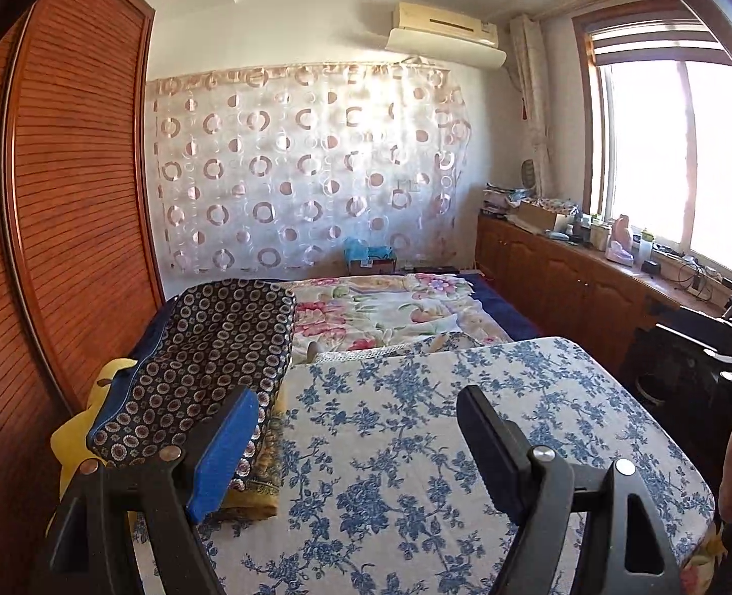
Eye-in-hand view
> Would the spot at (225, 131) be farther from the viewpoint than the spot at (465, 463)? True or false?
True
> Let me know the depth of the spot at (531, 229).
5.6 feet
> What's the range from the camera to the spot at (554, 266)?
4.9 feet
